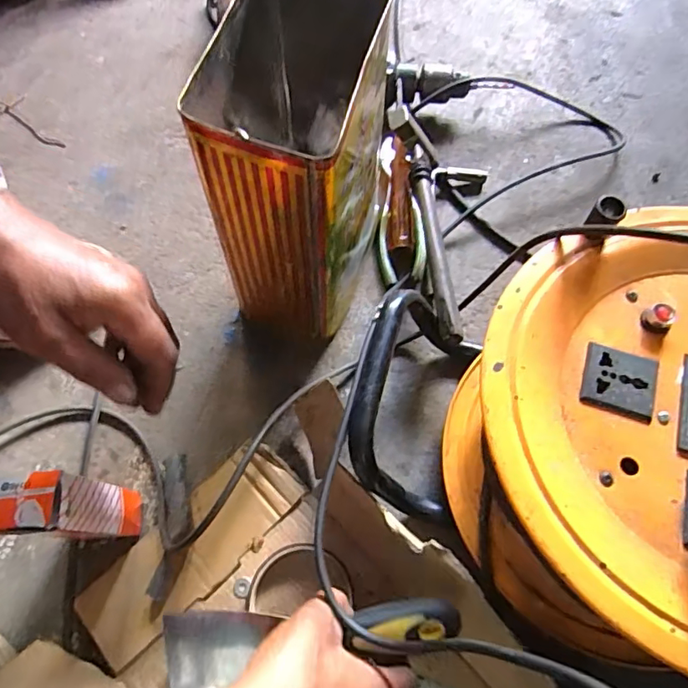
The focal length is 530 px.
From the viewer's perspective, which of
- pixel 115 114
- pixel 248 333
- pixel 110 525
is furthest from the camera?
pixel 115 114

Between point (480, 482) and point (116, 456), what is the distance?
1.061 feet

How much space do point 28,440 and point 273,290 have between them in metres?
0.271

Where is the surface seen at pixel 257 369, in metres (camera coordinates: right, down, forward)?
(-0.085, 0.025, 0.522)

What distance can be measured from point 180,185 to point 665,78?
2.062ft

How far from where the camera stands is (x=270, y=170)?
32.4 centimetres

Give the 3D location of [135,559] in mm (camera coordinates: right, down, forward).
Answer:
(-173, 179, 438)

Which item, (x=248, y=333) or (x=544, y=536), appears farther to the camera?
(x=248, y=333)

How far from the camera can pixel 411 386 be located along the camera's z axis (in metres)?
0.508

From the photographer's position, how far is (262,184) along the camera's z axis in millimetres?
340

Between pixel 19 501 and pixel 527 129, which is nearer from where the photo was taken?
pixel 19 501

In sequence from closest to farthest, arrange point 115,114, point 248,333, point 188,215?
point 248,333, point 188,215, point 115,114

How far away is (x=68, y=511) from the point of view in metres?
0.347

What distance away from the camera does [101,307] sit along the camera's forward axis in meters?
0.289

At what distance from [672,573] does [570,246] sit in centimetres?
20.0

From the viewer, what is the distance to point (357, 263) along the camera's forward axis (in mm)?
575

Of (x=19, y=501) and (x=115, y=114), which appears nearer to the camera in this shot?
(x=19, y=501)

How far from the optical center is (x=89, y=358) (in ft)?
0.982

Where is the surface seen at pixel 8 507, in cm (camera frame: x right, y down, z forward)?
(-21.5, 10.5, 33.9)

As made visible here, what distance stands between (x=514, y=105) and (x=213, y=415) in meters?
0.523

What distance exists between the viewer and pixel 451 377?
1.673 feet

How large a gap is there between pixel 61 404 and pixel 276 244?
279 millimetres

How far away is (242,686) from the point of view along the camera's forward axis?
0.286m
